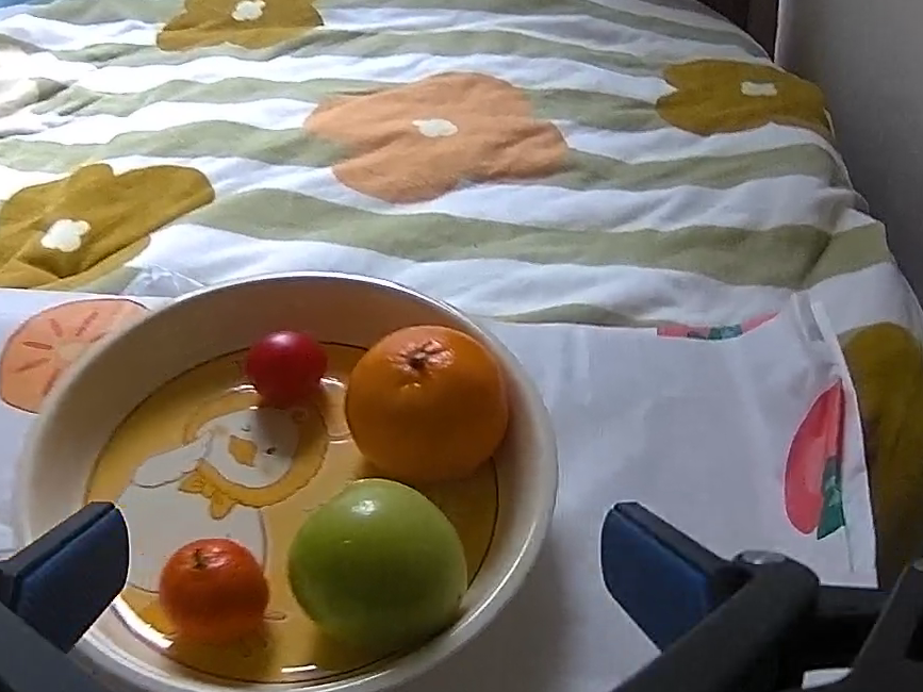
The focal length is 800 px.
Operator: Should a planner that only sees the left half of the picture be able to grasp the cream bowl at pixel (56, 443)?
Robot: yes
Operator: Tap the mandarin at pixel (213, 589) on its right side, camera view. Does the mandarin at pixel (213, 589) end up closer or farther, relative to the green apple?
Robot: farther
Operator: In the horizontal range covered by the green apple and the mandarin at pixel (213, 589), is the green apple at the left or right end?
Robot: right
